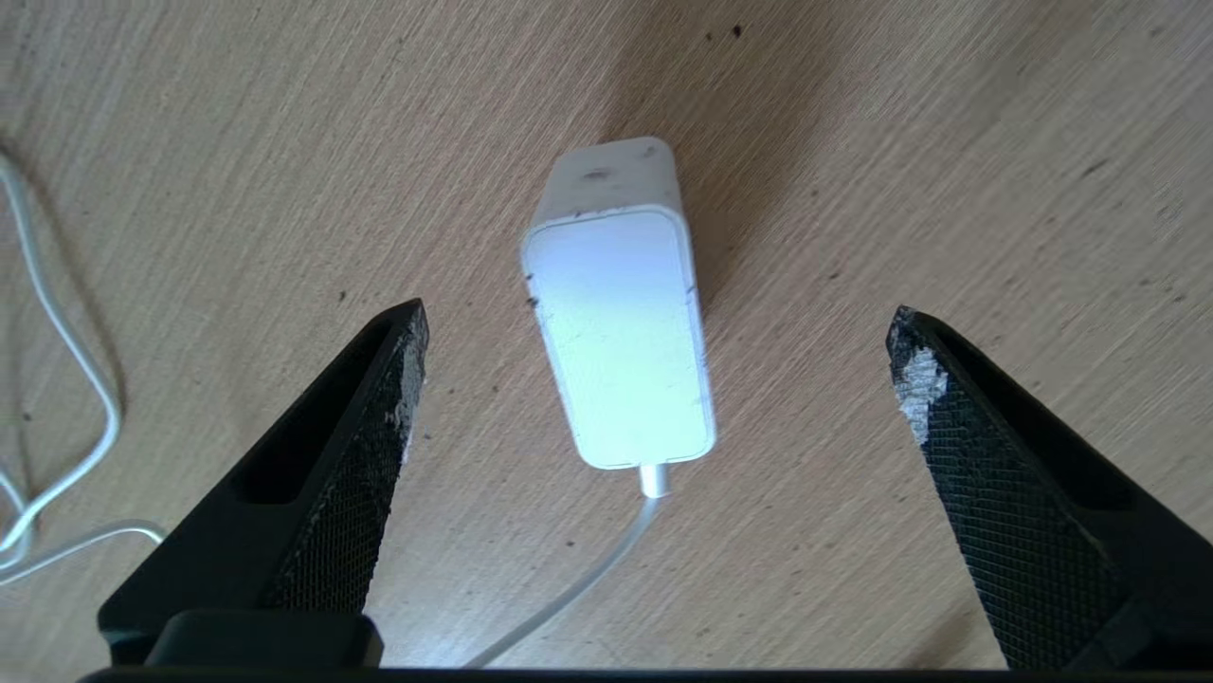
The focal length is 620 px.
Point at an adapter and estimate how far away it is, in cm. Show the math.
Pixel: (618, 314)
Edges: (543, 339), (699, 306)
Size in the image = √((699 − 543)² + (339 − 306)²) = 159 px
Physical size ≈ 2.9 cm
Depth = focal length × physical size / size in the image = 620 × 2.9 / 159 = 11.3 cm
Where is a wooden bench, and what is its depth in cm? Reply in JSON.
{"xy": [949, 141], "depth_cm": 15.1}
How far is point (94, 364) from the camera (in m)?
0.191
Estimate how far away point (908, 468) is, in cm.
17.9
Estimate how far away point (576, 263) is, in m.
0.105
